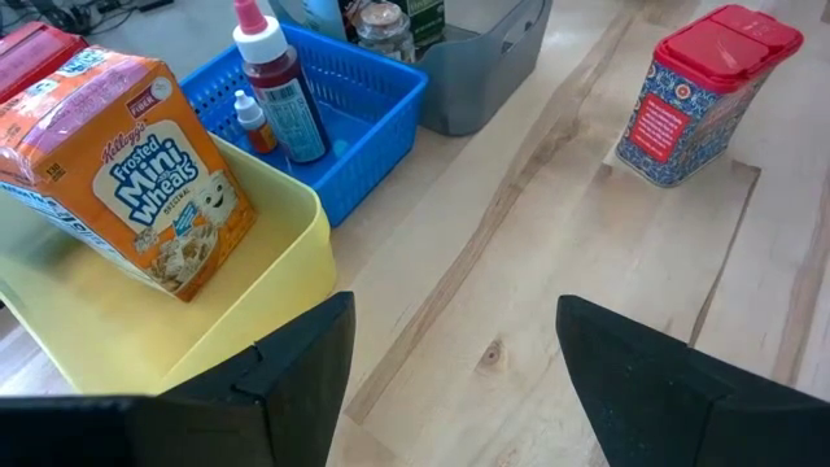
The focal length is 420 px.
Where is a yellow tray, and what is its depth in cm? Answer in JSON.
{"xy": [127, 341], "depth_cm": 24.5}
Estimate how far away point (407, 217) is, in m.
0.276
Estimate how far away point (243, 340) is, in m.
0.195
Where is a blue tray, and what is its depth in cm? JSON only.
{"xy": [367, 88], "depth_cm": 29.8}
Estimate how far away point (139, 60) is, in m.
0.182
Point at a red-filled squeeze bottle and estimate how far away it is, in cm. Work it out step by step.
Position in the image: (272, 69)
Edge pixels: (253, 88), (301, 70)
Size in pixels = sqrt((301 - 253)^2 + (88 - 70)^2) = 51 px
Actual size: about 3.2 cm
Distance = focal length * actual size / size in pixels = 420 * 3.2 / 51 = 26.4 cm
